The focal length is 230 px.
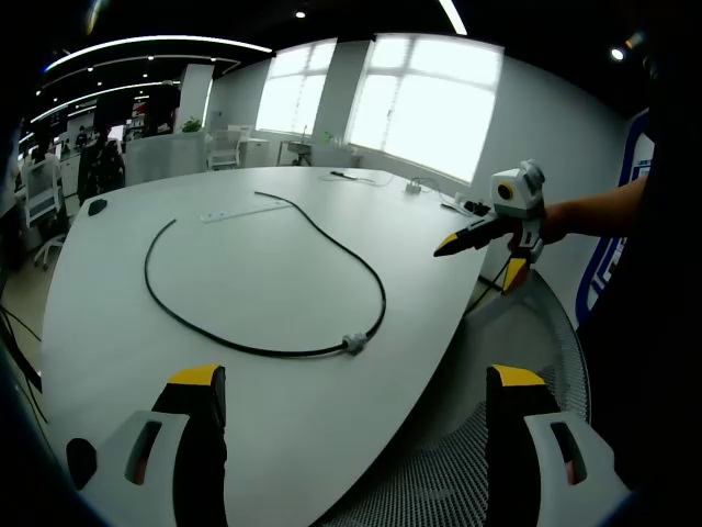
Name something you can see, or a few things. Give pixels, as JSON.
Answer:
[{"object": "cable", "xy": [221, 339]}]

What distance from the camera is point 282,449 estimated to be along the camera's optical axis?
158mm

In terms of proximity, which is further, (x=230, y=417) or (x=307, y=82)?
(x=307, y=82)

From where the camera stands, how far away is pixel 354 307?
1.255ft

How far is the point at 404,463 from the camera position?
0.173 meters

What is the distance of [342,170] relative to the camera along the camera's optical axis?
186.3 cm

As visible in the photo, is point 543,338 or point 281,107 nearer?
point 543,338

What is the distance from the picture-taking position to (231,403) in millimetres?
181

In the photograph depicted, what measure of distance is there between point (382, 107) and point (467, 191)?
5.378 feet

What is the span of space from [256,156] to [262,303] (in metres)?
3.691

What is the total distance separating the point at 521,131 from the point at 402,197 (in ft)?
5.324

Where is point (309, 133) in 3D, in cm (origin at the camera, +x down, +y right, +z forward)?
(-227.1, -76.8, 345.1)

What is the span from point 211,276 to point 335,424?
0.295m

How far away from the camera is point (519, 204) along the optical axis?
10.20 inches

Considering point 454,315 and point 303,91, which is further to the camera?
point 303,91

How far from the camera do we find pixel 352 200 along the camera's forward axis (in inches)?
41.53

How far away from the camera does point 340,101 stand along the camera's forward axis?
114.06 inches

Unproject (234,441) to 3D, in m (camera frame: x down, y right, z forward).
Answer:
(0.162, -0.111, 0.146)
